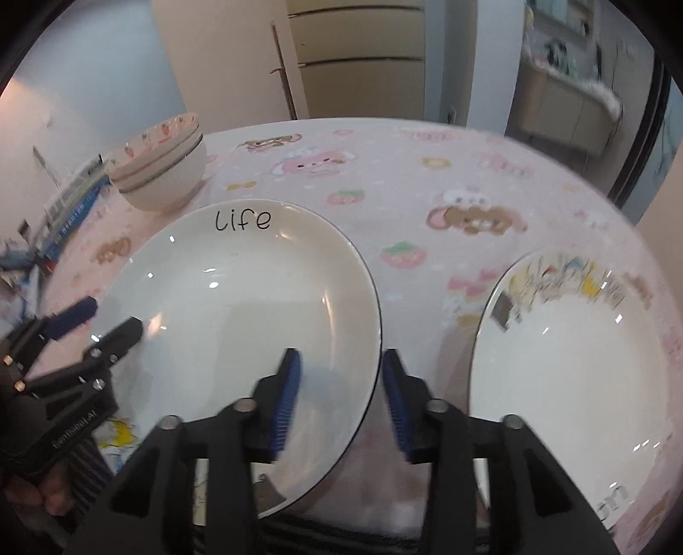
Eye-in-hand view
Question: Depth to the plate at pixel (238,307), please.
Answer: Maybe 16.4 cm.

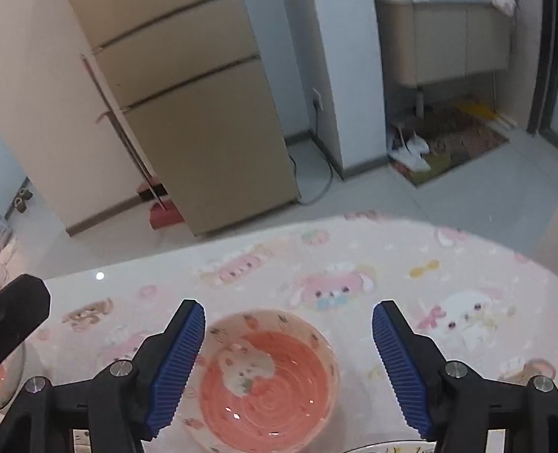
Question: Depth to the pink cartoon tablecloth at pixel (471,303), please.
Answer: Maybe 25.9 cm.

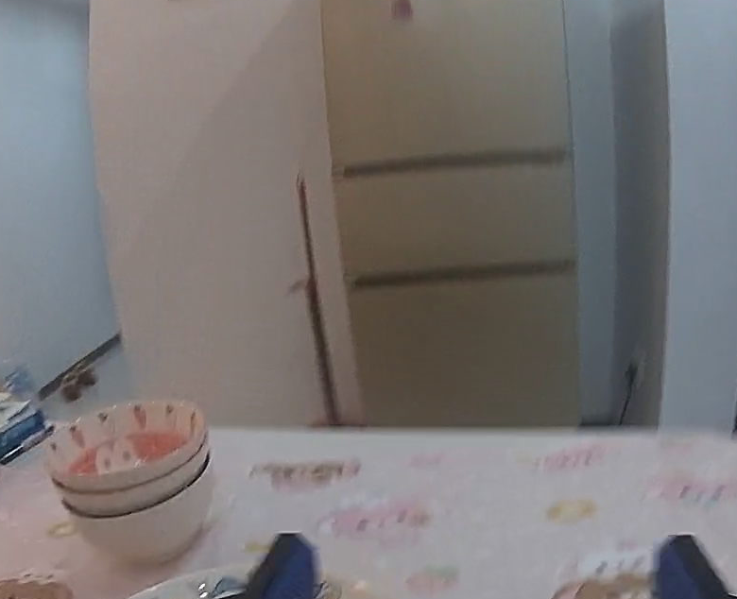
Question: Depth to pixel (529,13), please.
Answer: Maybe 110.3 cm.

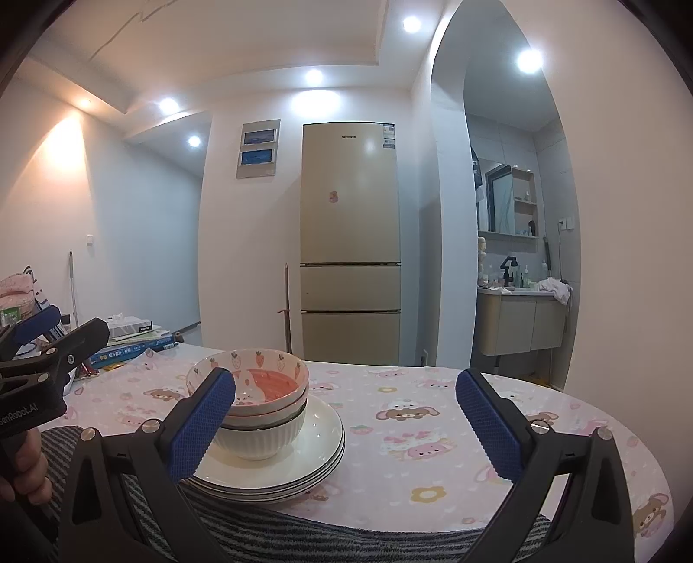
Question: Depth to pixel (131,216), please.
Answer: Maybe 214.3 cm.

